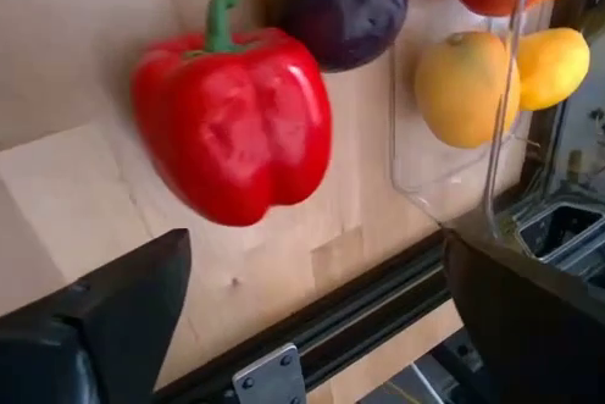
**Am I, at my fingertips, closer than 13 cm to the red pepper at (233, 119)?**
Yes.

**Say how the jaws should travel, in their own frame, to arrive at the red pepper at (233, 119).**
Left by 2.8 cm; up by 2.9 cm; forward by 3.9 cm.

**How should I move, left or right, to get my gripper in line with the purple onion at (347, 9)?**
Right.

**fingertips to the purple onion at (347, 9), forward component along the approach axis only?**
8.6 cm.

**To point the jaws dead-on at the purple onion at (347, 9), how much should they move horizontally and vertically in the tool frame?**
Right by 1.6 cm; up by 6.7 cm.

